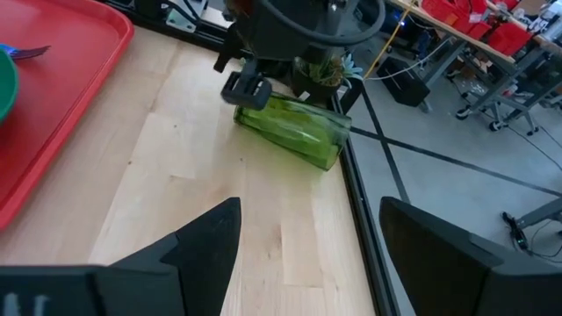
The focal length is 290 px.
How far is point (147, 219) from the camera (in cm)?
29.0
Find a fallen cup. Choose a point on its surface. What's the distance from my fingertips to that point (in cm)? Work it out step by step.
Where the fingertips would meet: at (309, 208), depth ≈ 10.9 cm
Fallen cup: at (291, 130), depth ≈ 41.7 cm
Ahead = object depth − fingertip depth = 41.7 − 10.9 = 30.8 cm
Right of the fingertips ≈ 0.4 cm
Down from the fingertips ≈ -6.1 cm
Straight-line distance = √(ahead² + right² + down²) = √(30.8² + 0.4² + (-6.1)²) = 31.4 cm
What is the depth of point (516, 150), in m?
3.078
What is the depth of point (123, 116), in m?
0.361
